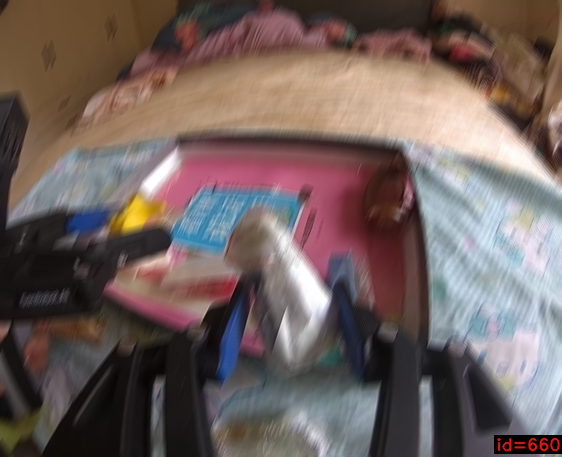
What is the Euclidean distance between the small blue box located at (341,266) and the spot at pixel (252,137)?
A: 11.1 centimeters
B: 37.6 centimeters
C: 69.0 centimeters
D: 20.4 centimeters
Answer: D
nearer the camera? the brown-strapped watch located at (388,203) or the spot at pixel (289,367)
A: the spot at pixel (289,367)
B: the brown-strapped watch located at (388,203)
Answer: A
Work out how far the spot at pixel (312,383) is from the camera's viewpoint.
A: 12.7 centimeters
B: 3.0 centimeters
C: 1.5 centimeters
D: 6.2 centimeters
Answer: A
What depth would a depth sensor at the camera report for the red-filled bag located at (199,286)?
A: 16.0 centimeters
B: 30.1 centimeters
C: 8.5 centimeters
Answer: A
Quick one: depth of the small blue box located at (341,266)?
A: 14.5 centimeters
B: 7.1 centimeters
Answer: A
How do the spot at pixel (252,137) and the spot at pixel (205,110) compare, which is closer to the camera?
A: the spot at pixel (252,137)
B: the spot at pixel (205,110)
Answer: A
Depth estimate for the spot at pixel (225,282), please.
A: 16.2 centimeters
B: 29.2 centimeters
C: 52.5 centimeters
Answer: A
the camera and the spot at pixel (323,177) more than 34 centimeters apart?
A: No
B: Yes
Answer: A
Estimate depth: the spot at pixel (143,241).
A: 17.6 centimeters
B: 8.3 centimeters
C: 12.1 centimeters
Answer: C
